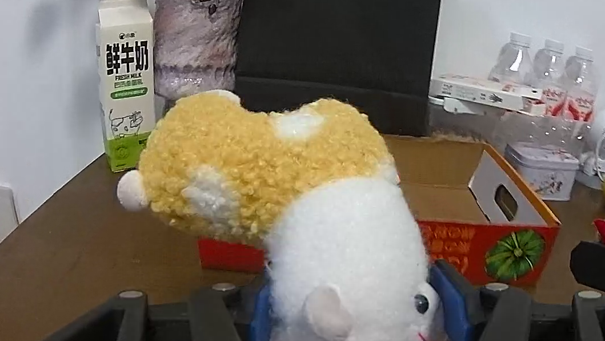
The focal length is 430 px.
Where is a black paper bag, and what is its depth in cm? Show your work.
Position in the image: (341, 28)
Endpoints: (240, 19), (436, 39)
Size in pixels = √((436 - 240)² + (39 - 19)²) = 197 px
Actual size ≈ 24.9 cm
Distance = focal length · actual size / size in pixels = 430 · 24.9 / 197 = 54.4 cm
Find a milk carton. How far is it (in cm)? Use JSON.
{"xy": [125, 80], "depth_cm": 47.7}
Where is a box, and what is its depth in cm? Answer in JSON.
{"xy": [524, 211], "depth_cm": 42.7}
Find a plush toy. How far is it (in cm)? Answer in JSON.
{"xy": [307, 217], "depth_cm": 12.8}
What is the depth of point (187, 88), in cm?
51.3
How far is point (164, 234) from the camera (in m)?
0.397
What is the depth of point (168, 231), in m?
0.403
